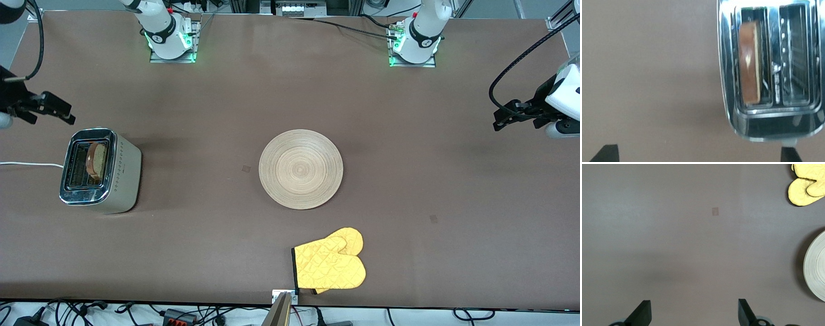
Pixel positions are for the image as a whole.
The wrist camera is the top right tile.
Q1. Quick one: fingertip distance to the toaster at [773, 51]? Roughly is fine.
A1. Estimated at 24 cm.

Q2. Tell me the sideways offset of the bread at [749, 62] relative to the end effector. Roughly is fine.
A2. From here, 5 cm to the right.

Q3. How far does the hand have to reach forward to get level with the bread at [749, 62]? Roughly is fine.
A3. Still 17 cm.

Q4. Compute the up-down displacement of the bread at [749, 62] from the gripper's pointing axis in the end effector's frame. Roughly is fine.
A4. Jog 3 cm up.

